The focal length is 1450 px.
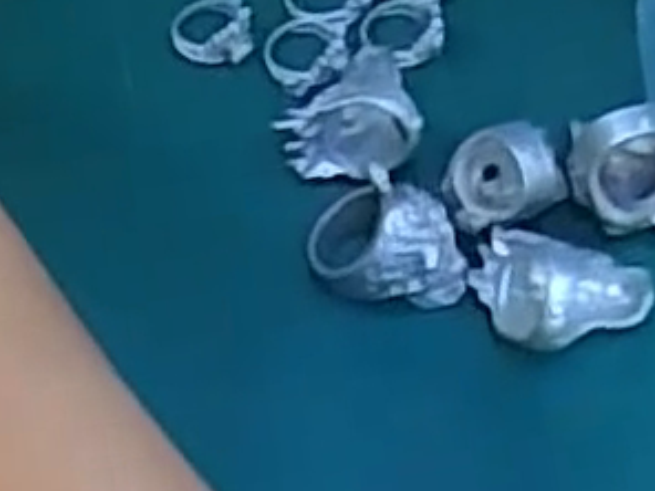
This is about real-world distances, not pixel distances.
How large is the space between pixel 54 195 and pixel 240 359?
0.06 m

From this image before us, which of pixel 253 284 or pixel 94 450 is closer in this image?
pixel 94 450

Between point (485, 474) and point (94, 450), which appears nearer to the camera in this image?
point (94, 450)

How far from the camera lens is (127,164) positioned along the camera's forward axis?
0.36 metres

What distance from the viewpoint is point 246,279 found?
1.135ft

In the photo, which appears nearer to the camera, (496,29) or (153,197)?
(153,197)

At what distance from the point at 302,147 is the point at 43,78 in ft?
0.24

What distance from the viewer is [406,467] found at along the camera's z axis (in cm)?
32.3

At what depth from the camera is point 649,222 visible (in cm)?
34.9

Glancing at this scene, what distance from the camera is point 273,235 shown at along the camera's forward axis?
1.160 feet

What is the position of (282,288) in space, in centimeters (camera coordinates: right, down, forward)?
(-1.1, 1.0, 34.6)

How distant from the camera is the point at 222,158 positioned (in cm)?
36.6

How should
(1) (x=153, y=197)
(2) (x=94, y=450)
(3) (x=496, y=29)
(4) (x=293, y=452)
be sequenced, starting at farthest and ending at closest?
(3) (x=496, y=29)
(1) (x=153, y=197)
(4) (x=293, y=452)
(2) (x=94, y=450)

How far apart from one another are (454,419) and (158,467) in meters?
0.10

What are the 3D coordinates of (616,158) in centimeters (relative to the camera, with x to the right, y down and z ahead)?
(7.0, -2.1, 35.7)

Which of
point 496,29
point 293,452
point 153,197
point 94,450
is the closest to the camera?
point 94,450

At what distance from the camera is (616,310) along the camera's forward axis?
34.0 centimetres

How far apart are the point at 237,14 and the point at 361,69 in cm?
3.7

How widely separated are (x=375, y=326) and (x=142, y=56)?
9.9 centimetres

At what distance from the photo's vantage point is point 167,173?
36.1 centimetres

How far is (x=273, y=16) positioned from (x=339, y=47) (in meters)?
0.02

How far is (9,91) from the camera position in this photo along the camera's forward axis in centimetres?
37.2

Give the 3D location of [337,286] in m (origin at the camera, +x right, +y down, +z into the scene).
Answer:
(0.002, 0.010, 0.341)
